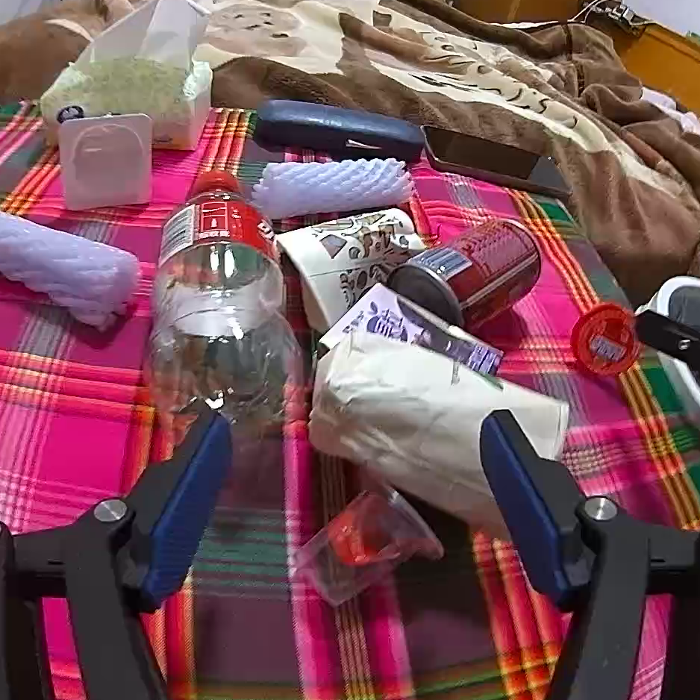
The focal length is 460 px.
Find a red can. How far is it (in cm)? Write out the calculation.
Location: (477, 267)
Opposite edges: (447, 243), (496, 316)
Size in pixels = √((496 - 447)² + (316 - 243)²) = 88 px
True size ≈ 4.4 cm
Depth = focal length × true size / size in pixels = 460 × 4.4 / 88 = 23.0 cm
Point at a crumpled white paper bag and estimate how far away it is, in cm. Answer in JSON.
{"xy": [425, 409], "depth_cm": 13.9}
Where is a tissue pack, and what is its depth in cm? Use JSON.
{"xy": [126, 95], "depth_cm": 29.5}
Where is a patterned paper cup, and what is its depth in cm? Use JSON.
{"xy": [350, 252], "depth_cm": 23.2}
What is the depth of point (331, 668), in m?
0.121
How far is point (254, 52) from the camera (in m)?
0.696
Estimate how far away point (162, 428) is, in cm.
17.5
